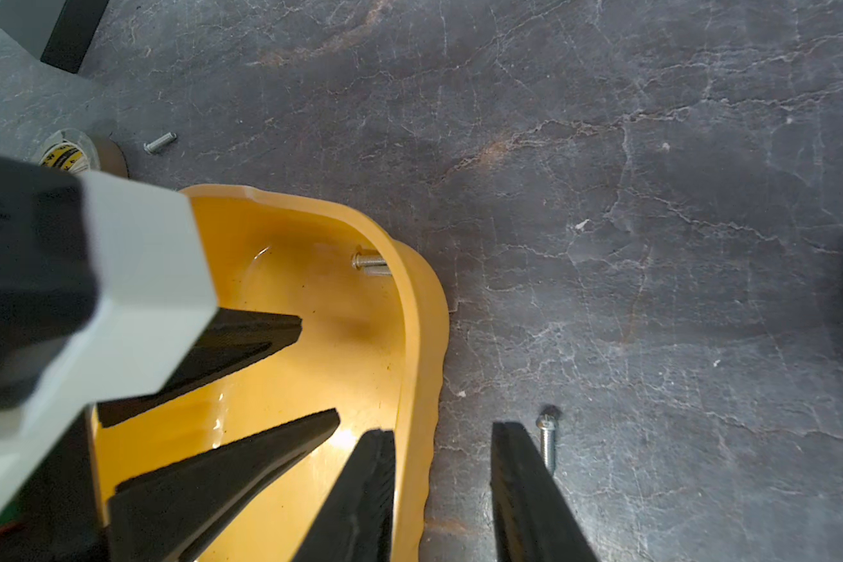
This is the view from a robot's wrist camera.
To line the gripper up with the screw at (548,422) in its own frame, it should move 5 centimeters to the right and 7 centimeters down.
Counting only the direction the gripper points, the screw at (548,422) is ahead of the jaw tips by 7 centimeters.
